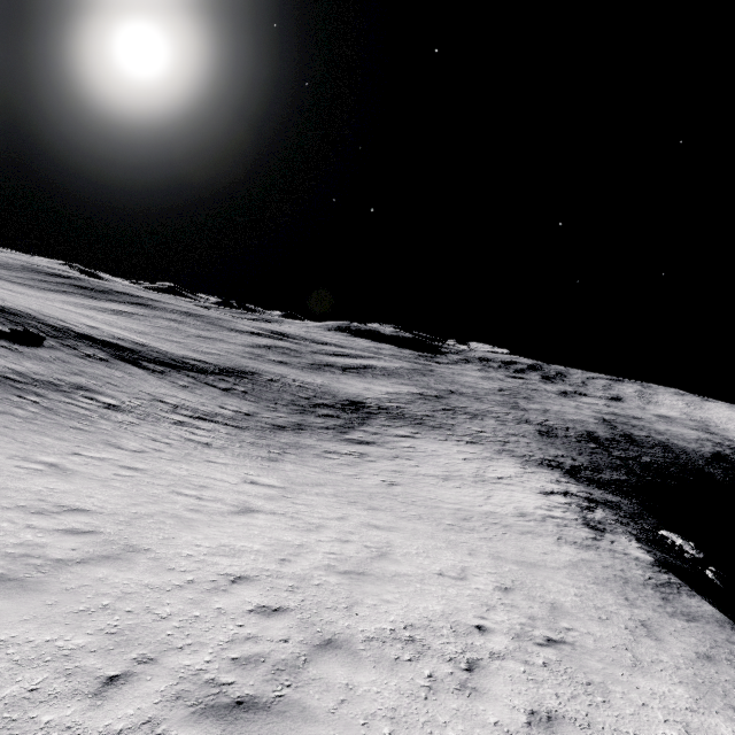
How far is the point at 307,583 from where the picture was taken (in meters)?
7.12

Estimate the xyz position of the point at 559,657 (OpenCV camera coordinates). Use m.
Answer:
(3.38, 5.10, 6.46)

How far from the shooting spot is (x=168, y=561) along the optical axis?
6789 millimetres

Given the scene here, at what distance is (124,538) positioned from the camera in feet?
23.8

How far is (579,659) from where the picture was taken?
21.4 feet

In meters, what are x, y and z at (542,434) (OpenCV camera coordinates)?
(21.45, 8.23, 45.00)

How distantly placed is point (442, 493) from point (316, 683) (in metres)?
15.0

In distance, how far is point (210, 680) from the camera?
4254mm

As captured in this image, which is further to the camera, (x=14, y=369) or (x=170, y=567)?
(x=14, y=369)

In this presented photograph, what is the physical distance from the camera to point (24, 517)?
22.8 feet

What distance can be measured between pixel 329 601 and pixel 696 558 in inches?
853

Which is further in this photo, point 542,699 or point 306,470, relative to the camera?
point 306,470

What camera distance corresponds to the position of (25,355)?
22.0m

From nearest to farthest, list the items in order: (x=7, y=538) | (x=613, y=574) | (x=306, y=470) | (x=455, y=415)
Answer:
1. (x=7, y=538)
2. (x=613, y=574)
3. (x=306, y=470)
4. (x=455, y=415)

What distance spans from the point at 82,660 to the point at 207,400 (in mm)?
25799

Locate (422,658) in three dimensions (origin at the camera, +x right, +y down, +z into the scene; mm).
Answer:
(826, 4410, 5566)

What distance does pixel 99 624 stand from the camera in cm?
474

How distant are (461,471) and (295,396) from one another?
19.4m

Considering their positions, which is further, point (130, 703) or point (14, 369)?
point (14, 369)

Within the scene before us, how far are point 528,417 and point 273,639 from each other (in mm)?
54773

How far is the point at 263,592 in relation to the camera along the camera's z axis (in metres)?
6.46

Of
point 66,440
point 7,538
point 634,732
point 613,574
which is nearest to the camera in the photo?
point 634,732

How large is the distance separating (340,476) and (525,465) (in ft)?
60.1
